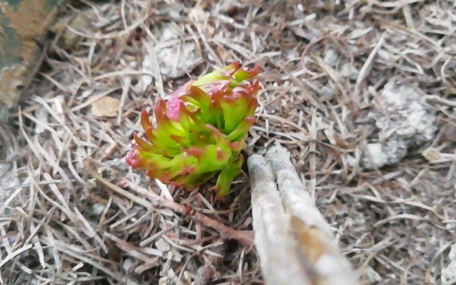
- What's the depth to the young plant sprout at [200, 131] in inches?
- 6.0 inches.
- What's the camera's distance to point [176, 212] in inches?
- I'd estimate 6.7 inches.
- How far do you reckon point [18, 81] is from the young plant sprout at [200, 131] in inches?
- Around 2.7 inches, point to point.
- If I'm looking through this camera, how far away is the thin twig at [170, 205] in inches?
- About 6.7 inches from the camera.
- Can you tell how far point [18, 81] is from the camera in inches?
- Depth: 7.4 inches.
- Tell me the distance between the camera and point [245, 215]. [inches]
- It's roughly 6.7 inches from the lens.
- What distance separates point [134, 109] from the camera in inches?
- Looks like 7.2 inches.
